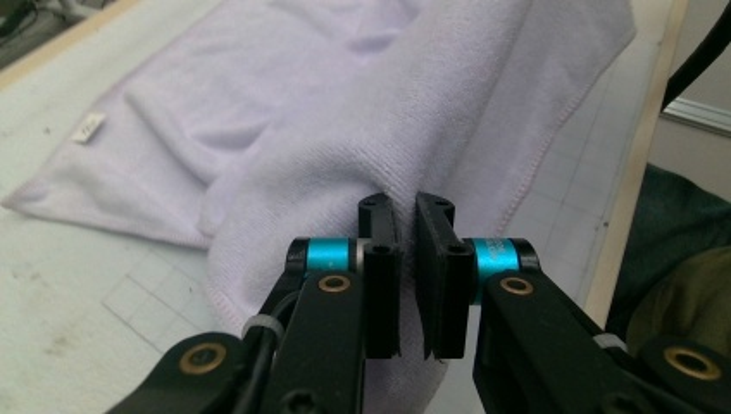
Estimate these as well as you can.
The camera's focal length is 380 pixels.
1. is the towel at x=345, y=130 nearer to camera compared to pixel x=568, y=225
yep
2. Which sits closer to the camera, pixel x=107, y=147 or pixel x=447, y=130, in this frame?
Pretty sure it's pixel x=447, y=130.
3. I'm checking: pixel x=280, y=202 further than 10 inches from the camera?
nope
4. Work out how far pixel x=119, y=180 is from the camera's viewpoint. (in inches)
That's 10.7 inches.
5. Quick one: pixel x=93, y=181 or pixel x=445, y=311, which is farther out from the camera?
Pixel x=93, y=181 sits farther back.
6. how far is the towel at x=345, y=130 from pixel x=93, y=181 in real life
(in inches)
It's about 9.7 inches.
